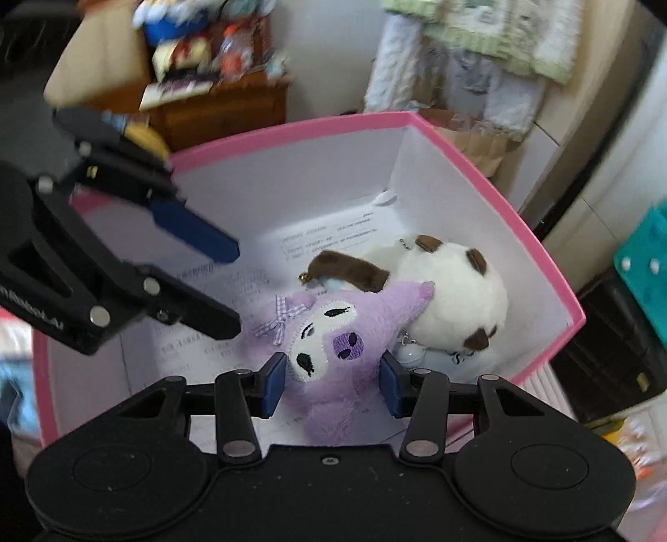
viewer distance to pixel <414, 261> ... 197 millimeters.
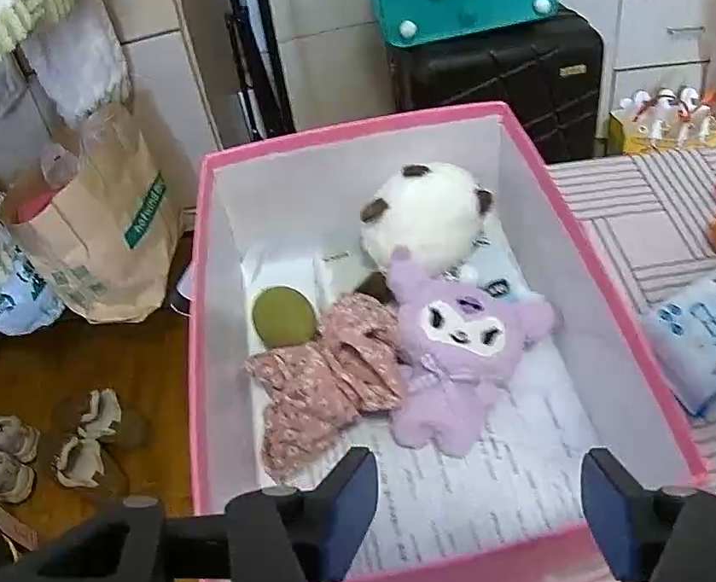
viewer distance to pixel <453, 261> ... 401 millimeters.
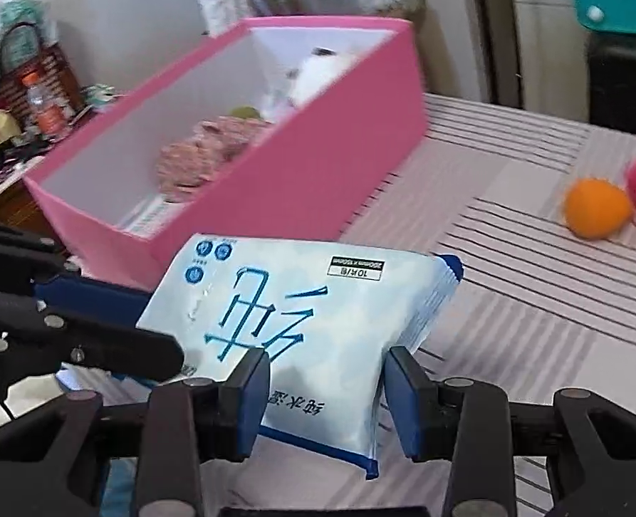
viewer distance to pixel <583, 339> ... 284 millimeters.
